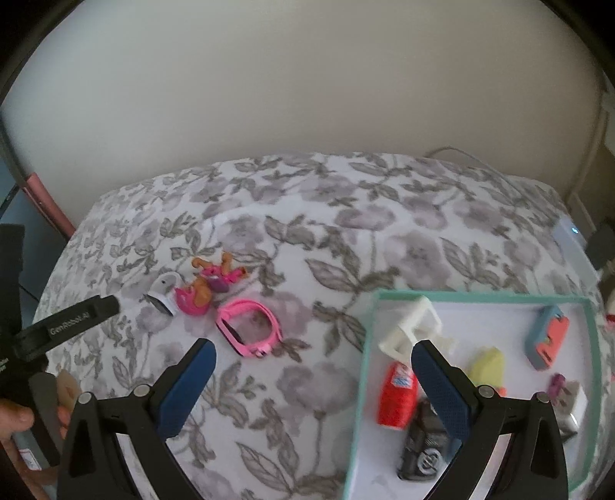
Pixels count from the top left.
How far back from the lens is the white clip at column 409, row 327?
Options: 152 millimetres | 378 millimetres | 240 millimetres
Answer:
152 millimetres
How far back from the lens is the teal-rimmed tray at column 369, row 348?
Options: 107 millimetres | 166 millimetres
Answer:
166 millimetres
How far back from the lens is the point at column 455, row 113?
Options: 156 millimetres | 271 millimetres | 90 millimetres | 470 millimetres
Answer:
271 millimetres
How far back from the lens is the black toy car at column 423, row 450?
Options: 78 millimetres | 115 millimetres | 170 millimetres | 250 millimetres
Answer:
115 millimetres
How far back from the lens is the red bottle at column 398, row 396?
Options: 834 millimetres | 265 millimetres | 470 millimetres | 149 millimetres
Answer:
149 millimetres
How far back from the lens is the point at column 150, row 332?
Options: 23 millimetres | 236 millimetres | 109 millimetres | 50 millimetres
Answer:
236 millimetres
